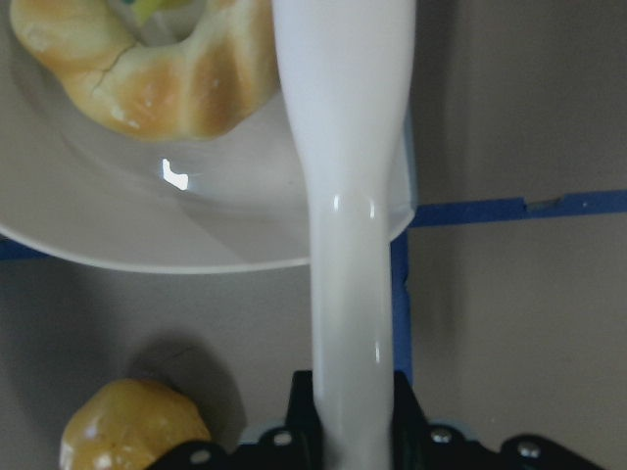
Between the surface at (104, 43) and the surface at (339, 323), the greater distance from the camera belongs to the surface at (104, 43).
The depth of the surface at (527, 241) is 198 mm.
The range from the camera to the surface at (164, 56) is 152 mm.
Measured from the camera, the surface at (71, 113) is 189 mm away.
